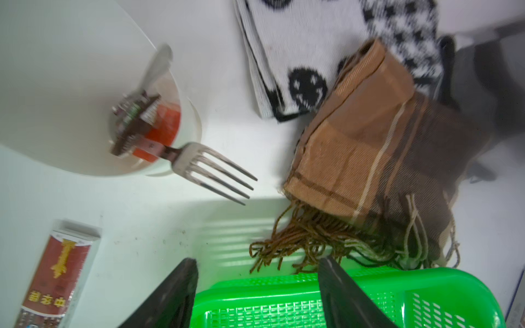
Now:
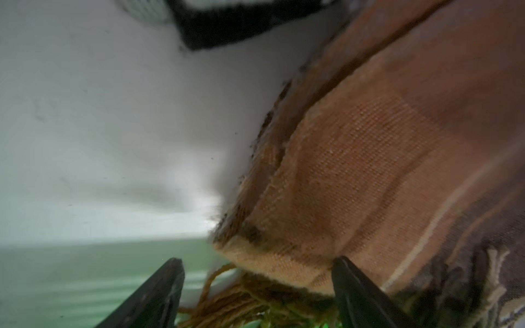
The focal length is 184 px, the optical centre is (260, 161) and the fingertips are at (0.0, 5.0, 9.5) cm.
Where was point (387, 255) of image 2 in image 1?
[353, 191]
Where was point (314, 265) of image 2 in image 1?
[323, 192]
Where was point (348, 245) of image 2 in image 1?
[335, 185]
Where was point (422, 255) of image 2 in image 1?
[370, 193]
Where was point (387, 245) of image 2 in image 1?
[351, 186]
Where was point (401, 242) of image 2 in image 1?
[357, 185]
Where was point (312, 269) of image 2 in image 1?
[322, 194]
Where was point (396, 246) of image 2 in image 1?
[356, 187]
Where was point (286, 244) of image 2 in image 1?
[311, 182]
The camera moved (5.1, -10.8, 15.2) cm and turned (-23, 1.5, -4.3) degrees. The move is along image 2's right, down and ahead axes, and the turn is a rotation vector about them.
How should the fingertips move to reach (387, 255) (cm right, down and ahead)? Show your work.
In image 1: (353, 191)
Lens distortion: small
With the camera's turn undone = (353, 191) rotated by (23, -1.5, 4.3) degrees = (348, 123)
Parallax in y = 123 - 255 = -132 px
Pixels from centre = 123 - 161 = -38 px
Depth = (focal length · move down - pixels from centre · move ahead) / parallax = (184 · (-10.8) - (-38) · 15.2) / (-132) = (-1987.2 - (-577.6)) / (-132) = -1409.6 / (-132) = 10.7 cm
Right of the camera ≈ 7.4 cm
Down from the camera ≈ 5.1 cm
From the fingertips = (right, down, depth) - fingertips = (7.4, 5.1, 10.7) - (0.0, 5.0, 9.5) = (7.4, 0.1, 1.2) cm
Between the fingers? no
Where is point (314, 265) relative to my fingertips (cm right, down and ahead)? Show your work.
In image 1: (323, 192)
Lens distortion: small
With the camera's turn undone = (323, 192) rotated by (23, -1.5, 4.3) degrees = (318, 122)
Parallax in y = 122 - 265 = -143 px
Pixels from centre = 122 - 161 = -39 px
Depth = (focal length · move down - pixels from centre · move ahead) / parallax = (184 · (-10.8) - (-39) · 15.2) / (-143) = (-1987.2 - (-592.8)) / (-143) = -1394.4 / (-143) = 9.8 cm
Right of the camera ≈ 2.9 cm
Down from the camera ≈ 5.2 cm
From the fingertips = (right, down, depth) - fingertips = (2.9, 5.2, 9.8) - (0.0, 5.0, 9.5) = (2.9, 0.2, 0.3) cm
Between the fingers? maybe
